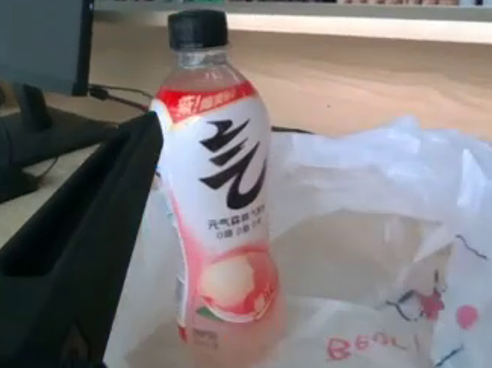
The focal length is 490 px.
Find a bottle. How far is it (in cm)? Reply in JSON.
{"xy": [218, 238], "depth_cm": 27.4}
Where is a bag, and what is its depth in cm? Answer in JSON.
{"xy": [447, 223], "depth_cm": 30.7}
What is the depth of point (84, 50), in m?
0.517
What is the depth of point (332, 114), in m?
0.625
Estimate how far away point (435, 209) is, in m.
0.312
